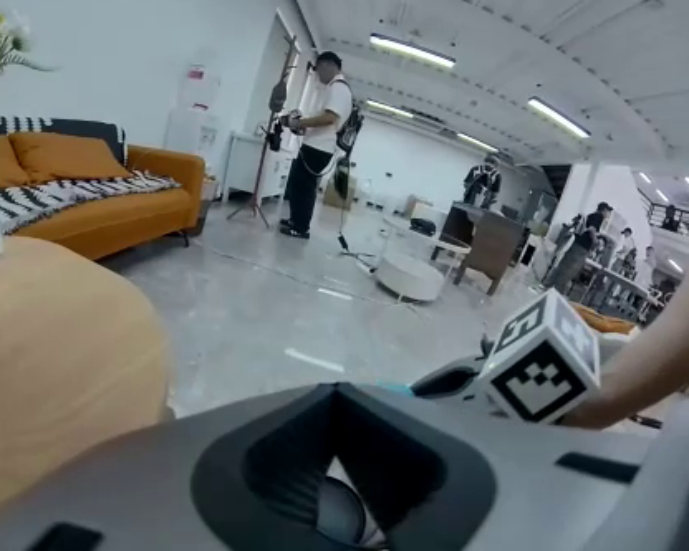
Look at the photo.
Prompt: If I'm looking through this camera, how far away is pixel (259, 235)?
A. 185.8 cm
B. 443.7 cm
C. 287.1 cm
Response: A

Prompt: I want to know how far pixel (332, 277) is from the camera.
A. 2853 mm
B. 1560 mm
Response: B

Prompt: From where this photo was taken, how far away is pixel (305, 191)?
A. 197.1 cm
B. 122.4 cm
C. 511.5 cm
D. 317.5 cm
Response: A

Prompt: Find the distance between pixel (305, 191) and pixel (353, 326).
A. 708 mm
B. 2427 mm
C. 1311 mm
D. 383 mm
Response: C

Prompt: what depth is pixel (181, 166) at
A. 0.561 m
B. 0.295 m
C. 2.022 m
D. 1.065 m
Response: D

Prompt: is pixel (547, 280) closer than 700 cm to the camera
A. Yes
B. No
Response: A

